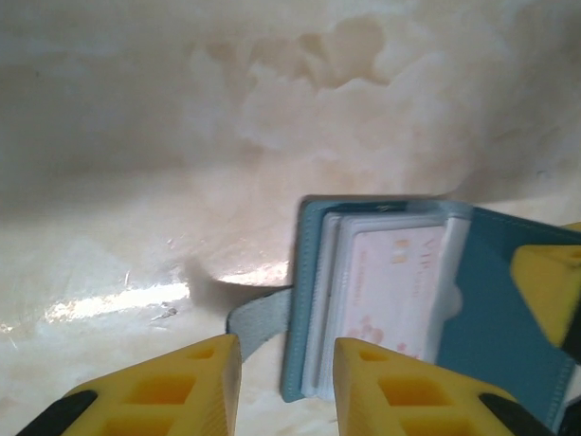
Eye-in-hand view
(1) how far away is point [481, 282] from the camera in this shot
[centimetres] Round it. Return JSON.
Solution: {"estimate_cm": 19}
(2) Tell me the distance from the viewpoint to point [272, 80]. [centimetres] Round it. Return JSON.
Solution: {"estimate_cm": 14}
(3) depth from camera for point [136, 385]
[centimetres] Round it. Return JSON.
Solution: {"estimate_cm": 7}
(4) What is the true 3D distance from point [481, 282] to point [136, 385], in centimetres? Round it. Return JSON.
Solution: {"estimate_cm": 17}
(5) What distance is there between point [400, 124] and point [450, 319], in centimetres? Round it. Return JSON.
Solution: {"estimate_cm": 11}
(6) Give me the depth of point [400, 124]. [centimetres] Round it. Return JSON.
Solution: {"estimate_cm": 17}
